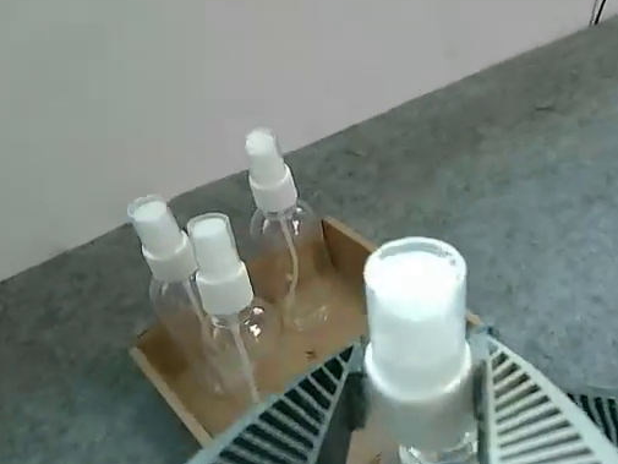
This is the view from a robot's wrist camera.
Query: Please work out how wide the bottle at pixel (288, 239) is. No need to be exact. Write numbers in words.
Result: Four centimetres.
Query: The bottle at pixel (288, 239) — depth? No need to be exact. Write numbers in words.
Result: Thirty-two centimetres.
